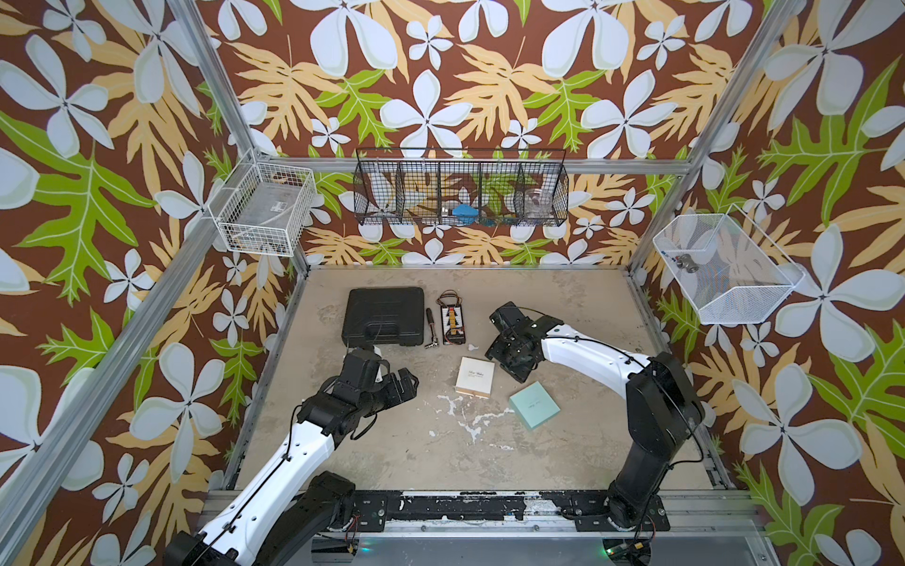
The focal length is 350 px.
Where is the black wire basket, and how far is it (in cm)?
(399, 187), 98.6 cm
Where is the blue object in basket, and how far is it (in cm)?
(465, 212), 96.6 cm
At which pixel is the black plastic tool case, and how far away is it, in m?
(378, 315), 1.033 m
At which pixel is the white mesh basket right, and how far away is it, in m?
(730, 275), 0.830 m
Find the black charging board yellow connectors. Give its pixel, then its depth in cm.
(453, 332), 104.0 cm
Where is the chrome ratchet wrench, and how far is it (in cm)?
(430, 319), 107.9 cm
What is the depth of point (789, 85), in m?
0.69
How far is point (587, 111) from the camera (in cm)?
85.7
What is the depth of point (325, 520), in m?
0.62
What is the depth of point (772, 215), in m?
0.72
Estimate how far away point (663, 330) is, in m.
1.11
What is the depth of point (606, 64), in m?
0.78
